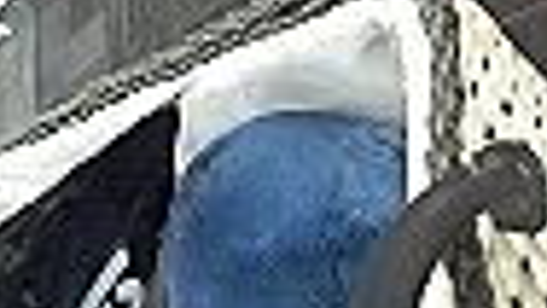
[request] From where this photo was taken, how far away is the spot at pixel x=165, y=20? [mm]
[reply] 1393 millimeters
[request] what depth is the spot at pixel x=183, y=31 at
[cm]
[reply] 134.3 centimeters
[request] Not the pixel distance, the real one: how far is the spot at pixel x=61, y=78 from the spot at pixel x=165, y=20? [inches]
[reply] 22.3 inches
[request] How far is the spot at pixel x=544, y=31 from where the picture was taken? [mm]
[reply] 768 millimeters
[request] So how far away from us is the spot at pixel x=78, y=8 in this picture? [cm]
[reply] 171.2 centimeters
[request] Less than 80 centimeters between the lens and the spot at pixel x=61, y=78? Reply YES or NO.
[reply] NO
